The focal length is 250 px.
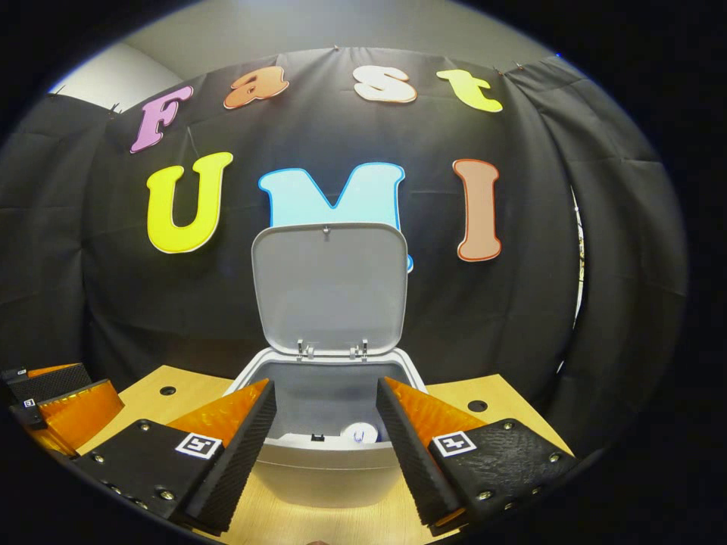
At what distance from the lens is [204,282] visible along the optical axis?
1.660 feet

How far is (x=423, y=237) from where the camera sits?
1.753ft

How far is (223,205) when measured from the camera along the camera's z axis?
1.604ft

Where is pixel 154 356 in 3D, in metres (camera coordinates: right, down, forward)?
(-0.668, 0.311, 0.516)

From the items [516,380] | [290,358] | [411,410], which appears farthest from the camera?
[516,380]

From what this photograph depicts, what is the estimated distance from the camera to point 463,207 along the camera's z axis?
0.54 m

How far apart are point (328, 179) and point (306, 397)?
0.49 meters

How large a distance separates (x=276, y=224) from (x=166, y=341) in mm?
530

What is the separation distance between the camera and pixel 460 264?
0.56 metres

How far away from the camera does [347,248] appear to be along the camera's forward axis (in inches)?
11.05

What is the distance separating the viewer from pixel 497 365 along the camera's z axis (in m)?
0.63

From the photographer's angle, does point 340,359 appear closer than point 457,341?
Yes

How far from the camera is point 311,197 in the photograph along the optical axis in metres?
0.49

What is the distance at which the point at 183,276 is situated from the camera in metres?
0.50

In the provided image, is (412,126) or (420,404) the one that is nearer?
(420,404)

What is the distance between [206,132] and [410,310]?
0.79 m

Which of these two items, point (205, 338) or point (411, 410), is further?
point (205, 338)

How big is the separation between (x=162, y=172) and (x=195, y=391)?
72.4 cm

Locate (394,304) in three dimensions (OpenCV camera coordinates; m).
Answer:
(0.041, 0.046, 0.305)

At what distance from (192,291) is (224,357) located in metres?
0.22

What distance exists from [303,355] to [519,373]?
2.427ft

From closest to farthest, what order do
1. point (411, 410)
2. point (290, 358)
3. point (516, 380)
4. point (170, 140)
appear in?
point (411, 410), point (290, 358), point (170, 140), point (516, 380)

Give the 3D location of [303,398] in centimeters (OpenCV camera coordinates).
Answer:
(-8.6, 22.1, 31.7)
